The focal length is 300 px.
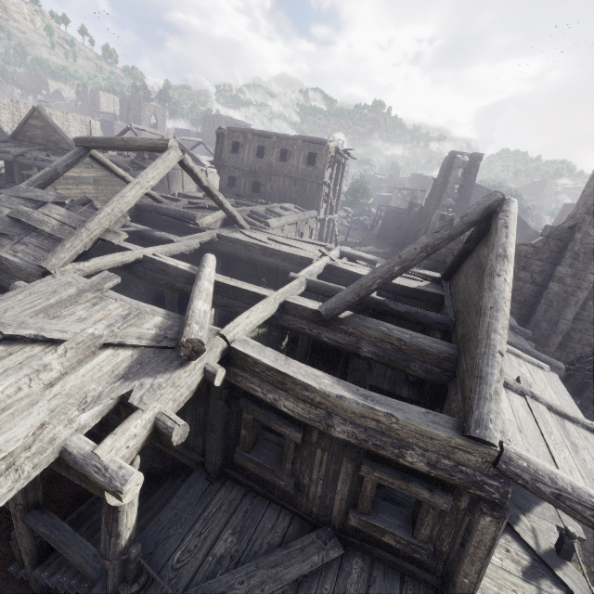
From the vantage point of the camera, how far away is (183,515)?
5.51m

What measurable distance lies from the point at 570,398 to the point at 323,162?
2121 centimetres

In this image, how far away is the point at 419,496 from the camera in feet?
14.8

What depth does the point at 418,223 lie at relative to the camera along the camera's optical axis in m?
36.2

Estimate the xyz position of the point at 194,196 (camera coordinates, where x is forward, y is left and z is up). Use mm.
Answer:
(17828, 6156, 6045)

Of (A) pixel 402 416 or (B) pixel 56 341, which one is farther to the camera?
(B) pixel 56 341

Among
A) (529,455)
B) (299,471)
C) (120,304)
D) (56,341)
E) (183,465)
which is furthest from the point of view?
(183,465)

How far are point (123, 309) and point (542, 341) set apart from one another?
15.5 meters

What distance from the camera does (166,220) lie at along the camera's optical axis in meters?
13.2

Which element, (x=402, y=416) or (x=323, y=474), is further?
(x=323, y=474)

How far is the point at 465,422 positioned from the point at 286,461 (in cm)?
318

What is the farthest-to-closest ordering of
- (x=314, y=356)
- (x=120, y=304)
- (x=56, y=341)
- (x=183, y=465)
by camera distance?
1. (x=314, y=356)
2. (x=183, y=465)
3. (x=120, y=304)
4. (x=56, y=341)

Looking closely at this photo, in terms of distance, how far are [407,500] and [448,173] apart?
20.8m

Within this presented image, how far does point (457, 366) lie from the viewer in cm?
606

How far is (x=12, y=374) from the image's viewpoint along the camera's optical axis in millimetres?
4281

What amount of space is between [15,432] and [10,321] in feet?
8.70

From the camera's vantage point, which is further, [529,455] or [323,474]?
[323,474]

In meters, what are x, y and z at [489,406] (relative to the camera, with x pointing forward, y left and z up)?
(4.17, -2.70, -1.54)

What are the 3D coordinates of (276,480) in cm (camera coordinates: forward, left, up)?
(571, 40, -352)

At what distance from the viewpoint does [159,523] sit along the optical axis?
5340 mm

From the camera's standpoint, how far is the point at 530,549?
5941 millimetres

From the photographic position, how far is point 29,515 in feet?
17.0

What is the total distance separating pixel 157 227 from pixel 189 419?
10121 mm
